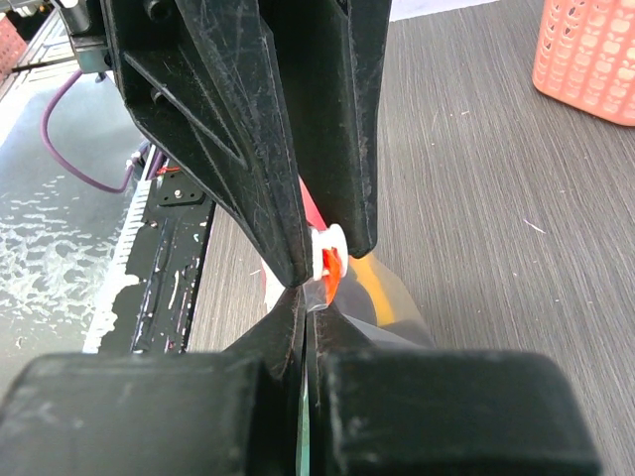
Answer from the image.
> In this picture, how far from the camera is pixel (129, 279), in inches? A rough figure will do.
From where the picture was taken, pixel (129, 279) is about 19 inches away.
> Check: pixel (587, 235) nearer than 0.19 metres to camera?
No.
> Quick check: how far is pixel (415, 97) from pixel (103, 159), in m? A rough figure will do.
The distance separating pixel (415, 97) and pixel (103, 159) is roughly 0.50 metres.
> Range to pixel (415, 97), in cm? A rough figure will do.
The camera is separated from pixel (415, 97) by 55 centimetres.
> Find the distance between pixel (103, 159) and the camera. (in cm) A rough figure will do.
Pixel (103, 159) lies at roughly 63 centimetres from the camera.
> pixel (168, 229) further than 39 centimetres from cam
Yes.
